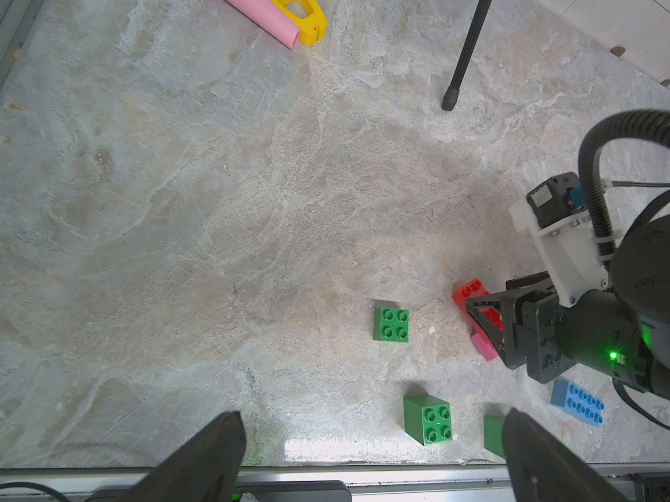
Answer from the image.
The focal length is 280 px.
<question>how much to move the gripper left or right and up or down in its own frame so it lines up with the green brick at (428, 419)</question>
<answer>5.3 cm to the right, 15.5 cm down</answer>
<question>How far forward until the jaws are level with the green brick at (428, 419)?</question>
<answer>roughly 11.3 cm</answer>
